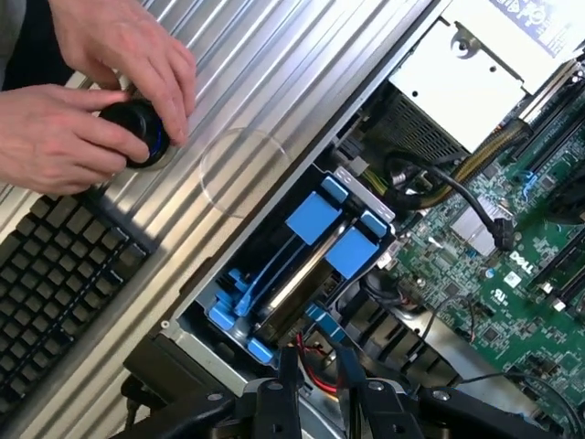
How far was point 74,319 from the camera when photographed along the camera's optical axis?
0.366 m

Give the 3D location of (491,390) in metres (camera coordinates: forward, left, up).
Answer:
(0.367, -0.206, -0.173)

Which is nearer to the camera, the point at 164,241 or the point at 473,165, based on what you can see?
the point at 473,165

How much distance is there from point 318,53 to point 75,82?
0.259 metres

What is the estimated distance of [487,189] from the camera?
0.340 m

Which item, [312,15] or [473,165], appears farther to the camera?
[312,15]

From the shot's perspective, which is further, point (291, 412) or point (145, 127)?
point (145, 127)

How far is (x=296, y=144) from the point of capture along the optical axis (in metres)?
0.371

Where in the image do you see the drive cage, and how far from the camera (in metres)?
(313,217), 0.214 metres

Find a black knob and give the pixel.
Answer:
(138, 133)

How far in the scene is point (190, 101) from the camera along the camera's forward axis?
1.154ft

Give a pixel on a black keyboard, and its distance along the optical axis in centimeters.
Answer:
[55,275], 36.0 centimeters

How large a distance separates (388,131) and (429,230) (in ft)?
0.396

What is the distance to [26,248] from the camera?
359 millimetres

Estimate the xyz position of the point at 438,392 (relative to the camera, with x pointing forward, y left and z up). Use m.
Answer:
(0.095, -0.039, -0.045)

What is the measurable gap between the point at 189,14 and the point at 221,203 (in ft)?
0.649

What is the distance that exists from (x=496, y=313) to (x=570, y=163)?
6.20 inches

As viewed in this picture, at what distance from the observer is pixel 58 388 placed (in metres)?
0.404

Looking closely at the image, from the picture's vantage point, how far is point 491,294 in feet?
1.139

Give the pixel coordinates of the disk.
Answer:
(301,277)

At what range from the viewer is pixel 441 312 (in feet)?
1.154
